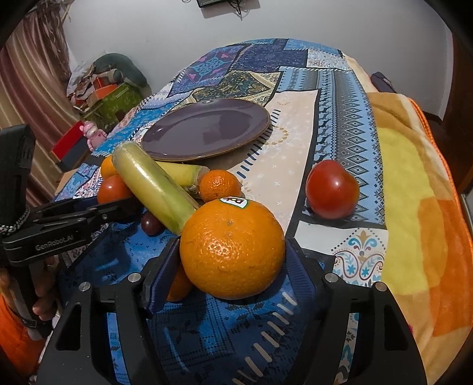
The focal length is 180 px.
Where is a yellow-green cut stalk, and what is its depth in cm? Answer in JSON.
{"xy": [156, 190], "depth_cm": 14.4}
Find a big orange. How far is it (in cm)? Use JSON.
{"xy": [232, 241], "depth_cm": 9.0}
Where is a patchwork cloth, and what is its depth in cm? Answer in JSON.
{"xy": [316, 102], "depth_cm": 23.6}
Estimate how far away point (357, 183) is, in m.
0.119
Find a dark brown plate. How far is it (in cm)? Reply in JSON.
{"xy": [207, 128], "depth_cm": 26.5}
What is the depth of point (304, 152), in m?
0.193
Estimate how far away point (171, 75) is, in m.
1.278
